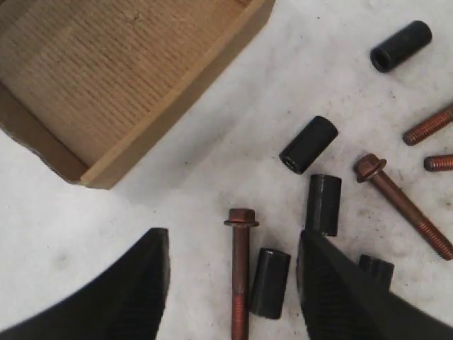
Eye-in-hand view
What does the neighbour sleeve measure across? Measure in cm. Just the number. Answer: 1.7
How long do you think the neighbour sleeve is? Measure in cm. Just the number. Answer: 3.5
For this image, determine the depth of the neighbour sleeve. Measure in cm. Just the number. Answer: 18.9
